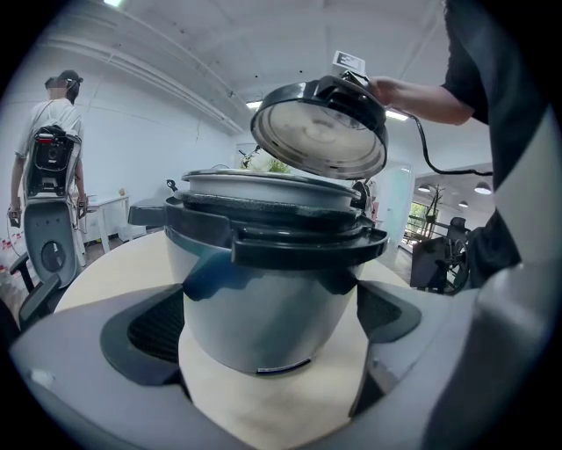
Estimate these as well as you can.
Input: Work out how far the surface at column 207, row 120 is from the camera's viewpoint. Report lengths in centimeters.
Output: 280.4 cm.
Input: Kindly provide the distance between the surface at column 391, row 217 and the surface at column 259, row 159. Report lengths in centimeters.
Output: 454.6 cm.
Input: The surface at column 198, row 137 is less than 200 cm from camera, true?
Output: No.
